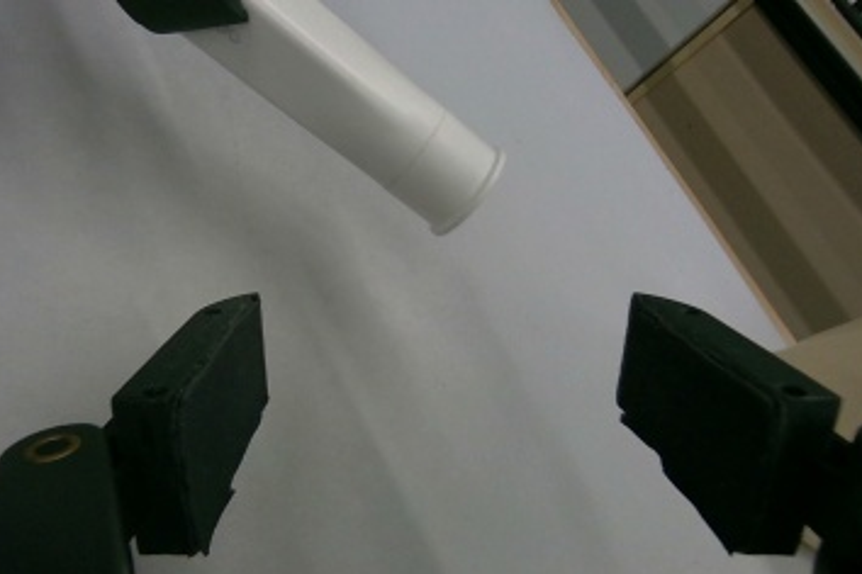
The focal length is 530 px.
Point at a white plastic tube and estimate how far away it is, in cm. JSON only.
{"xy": [293, 52], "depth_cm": 11.0}
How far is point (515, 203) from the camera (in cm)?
23.9
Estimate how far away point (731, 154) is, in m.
1.242
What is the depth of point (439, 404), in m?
0.159
